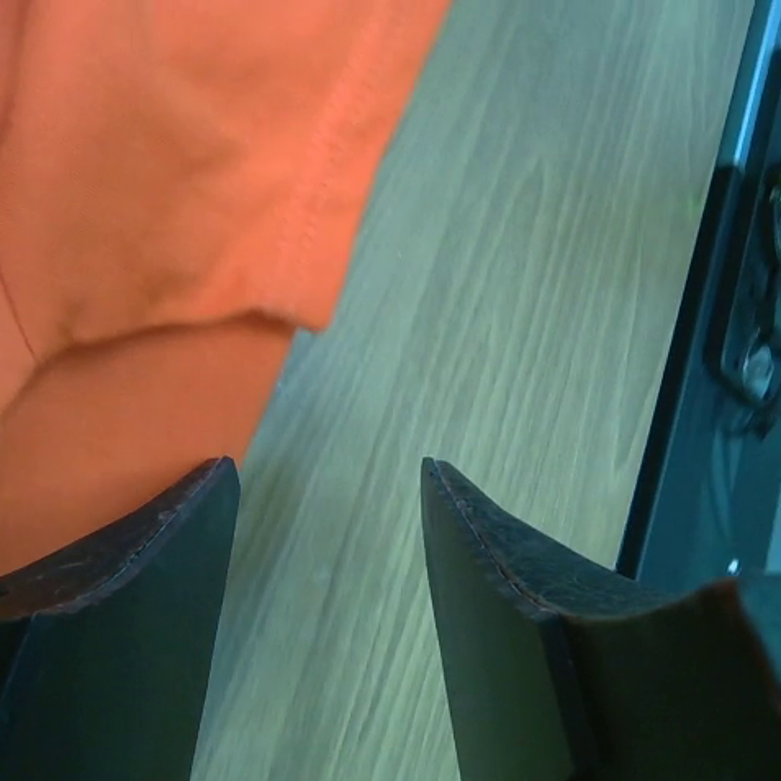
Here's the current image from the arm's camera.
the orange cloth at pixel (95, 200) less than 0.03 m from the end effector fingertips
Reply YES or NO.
NO

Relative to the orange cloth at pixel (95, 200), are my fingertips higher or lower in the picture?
lower

